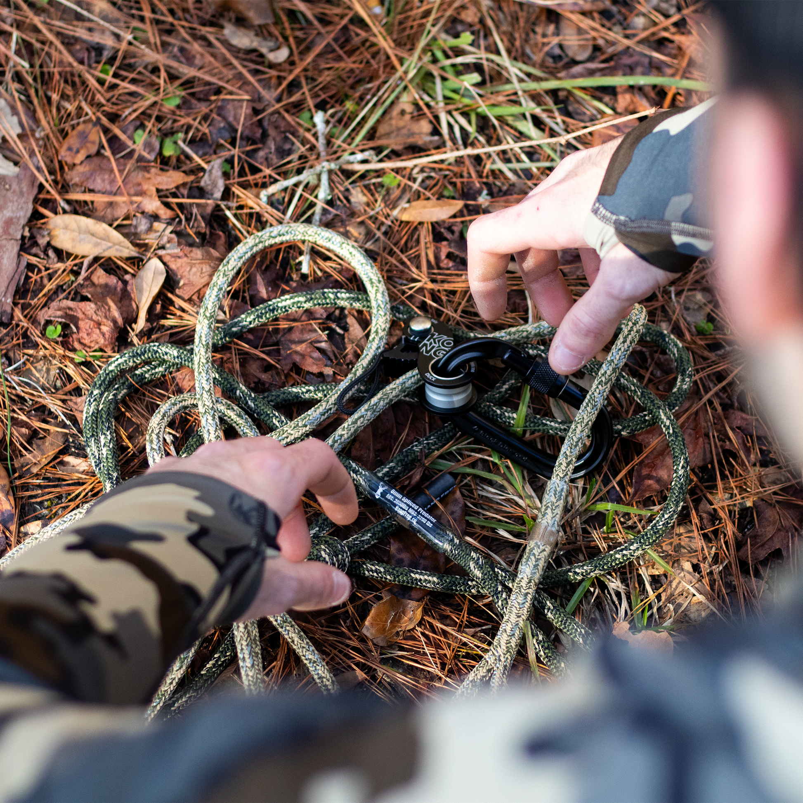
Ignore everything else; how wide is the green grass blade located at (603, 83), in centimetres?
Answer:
0.7 centimetres
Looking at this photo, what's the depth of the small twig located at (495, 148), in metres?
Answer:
0.528 metres
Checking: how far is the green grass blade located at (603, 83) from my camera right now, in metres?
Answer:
0.552 metres
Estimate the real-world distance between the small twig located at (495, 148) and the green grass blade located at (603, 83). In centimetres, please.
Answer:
9.8 centimetres
